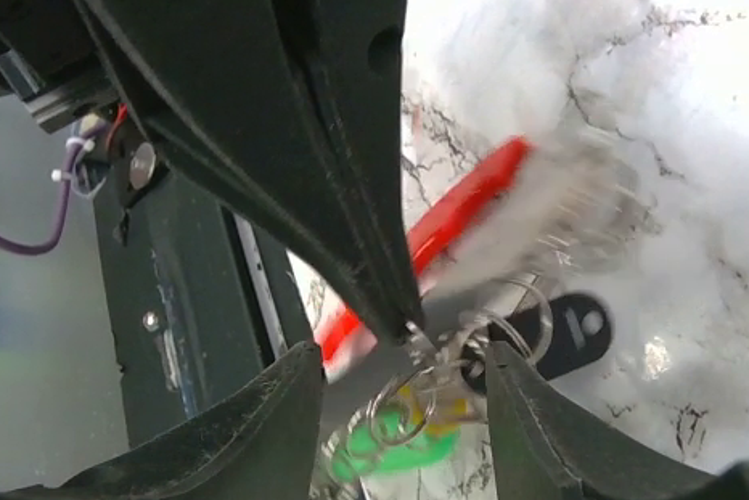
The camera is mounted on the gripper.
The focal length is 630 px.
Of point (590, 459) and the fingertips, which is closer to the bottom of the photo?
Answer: Point (590, 459).
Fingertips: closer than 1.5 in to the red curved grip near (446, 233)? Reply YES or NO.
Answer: NO.
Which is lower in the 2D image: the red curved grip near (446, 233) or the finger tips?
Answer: The finger tips.
